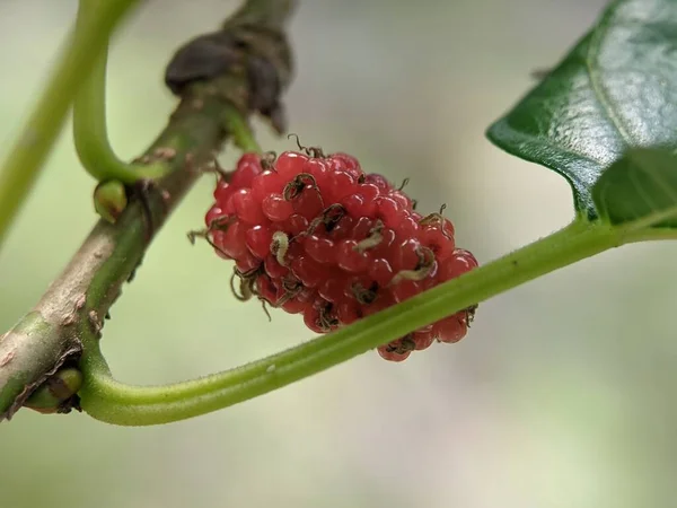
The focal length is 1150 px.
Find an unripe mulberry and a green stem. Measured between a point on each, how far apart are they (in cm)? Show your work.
Unripe mulberry: pixel (334, 244), depth ≈ 7.2 cm
Green stem: pixel (337, 342), depth ≈ 7.0 cm
Gap in the image plane ≈ 0.6 cm
Depth gap = 7.2 − 7.0 = 0.2 cm
Total distance = √(gap in the image plane² + depth gap²) = √(0.6² + 0.2²) = 0.6 cm
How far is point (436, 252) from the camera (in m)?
0.073
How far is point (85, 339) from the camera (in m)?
0.073
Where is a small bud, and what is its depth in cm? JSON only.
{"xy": [110, 200], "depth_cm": 8.1}
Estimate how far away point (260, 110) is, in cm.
10.4
